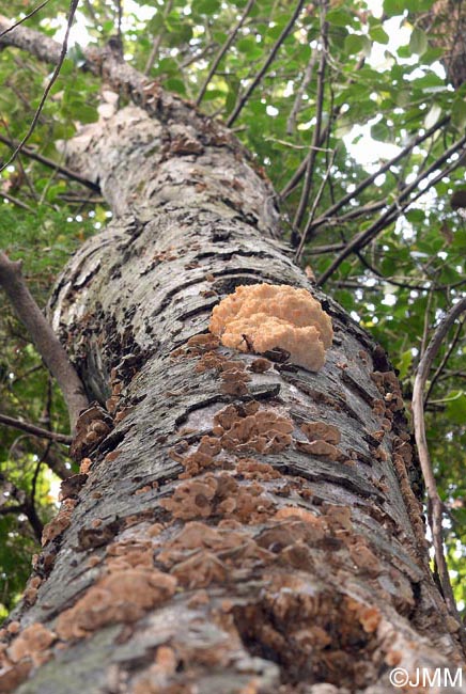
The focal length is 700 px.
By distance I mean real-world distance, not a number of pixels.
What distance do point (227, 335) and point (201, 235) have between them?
2.45 ft

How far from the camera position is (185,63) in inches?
198

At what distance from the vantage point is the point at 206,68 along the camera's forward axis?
5.98m

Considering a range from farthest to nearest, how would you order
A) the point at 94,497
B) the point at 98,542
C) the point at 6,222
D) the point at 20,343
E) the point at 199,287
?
the point at 20,343 → the point at 6,222 → the point at 199,287 → the point at 94,497 → the point at 98,542

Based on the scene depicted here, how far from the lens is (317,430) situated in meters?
1.27

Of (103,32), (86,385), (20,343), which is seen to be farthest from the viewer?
(103,32)

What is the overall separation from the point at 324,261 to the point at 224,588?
4.21 m

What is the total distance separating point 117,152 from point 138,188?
1.68 ft

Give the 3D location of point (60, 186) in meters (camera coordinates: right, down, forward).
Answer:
(-1.16, -1.08, 4.68)

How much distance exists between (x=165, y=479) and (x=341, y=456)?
329 mm

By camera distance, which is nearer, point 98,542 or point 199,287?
point 98,542

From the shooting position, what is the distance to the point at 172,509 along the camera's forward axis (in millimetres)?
1007

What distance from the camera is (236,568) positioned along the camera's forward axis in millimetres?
835

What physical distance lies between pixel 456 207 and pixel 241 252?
162 centimetres

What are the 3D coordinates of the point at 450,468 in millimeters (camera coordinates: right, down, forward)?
(1503, 838, 4824)

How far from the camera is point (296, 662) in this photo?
2.51ft

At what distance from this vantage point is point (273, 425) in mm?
1230

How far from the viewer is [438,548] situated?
1652mm

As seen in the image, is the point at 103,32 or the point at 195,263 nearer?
the point at 195,263

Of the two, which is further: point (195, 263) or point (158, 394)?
point (195, 263)

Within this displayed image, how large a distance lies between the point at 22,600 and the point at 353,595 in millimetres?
518

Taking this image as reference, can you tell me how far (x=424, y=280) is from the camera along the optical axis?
11.2 feet

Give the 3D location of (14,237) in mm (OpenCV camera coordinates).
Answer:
(-1073, -538, 3428)
